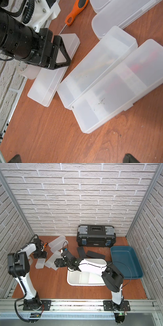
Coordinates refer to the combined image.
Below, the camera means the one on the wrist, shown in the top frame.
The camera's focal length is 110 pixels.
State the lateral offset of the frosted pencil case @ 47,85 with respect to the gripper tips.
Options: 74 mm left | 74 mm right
74 mm left

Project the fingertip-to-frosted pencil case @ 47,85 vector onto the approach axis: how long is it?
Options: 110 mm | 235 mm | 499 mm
235 mm

